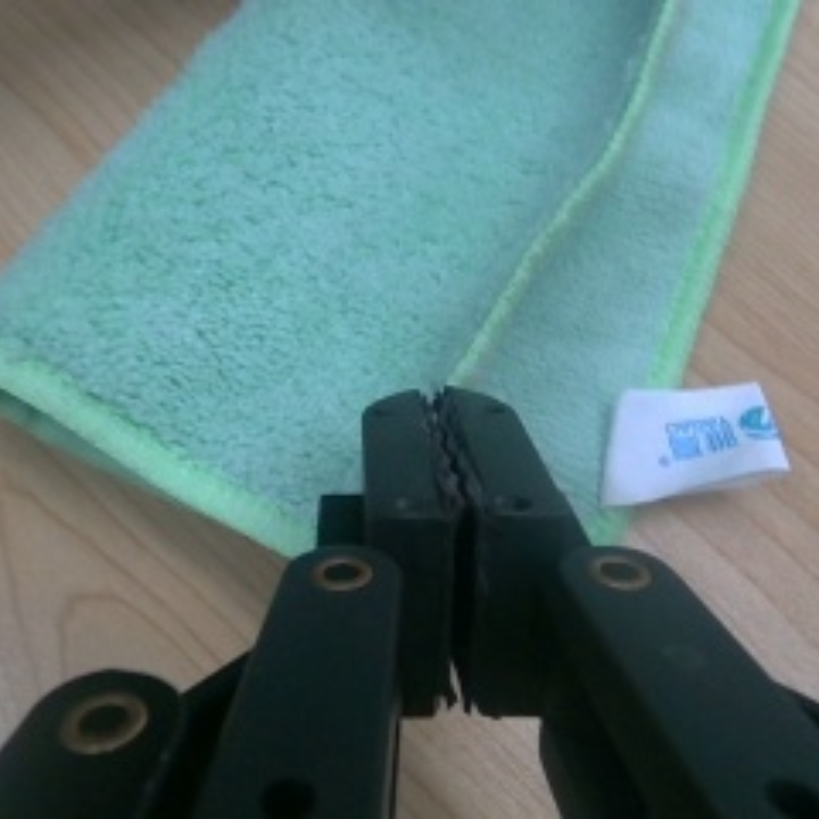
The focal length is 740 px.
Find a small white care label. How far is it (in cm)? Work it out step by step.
Position in the image: (691, 435)
Edge pixels: (609, 448), (779, 438)
Size in the image = sqrt((779 - 609)^2 + (448 - 438)^2) = 170 px
Real size: about 3.2 cm
Distance = focal length * real size / size in the image = 740 * 3.2 / 170 = 13.9 cm
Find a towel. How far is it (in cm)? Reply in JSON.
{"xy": [411, 199], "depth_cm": 16.9}
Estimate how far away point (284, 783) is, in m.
0.05
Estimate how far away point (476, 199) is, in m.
0.17
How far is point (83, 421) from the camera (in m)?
0.15
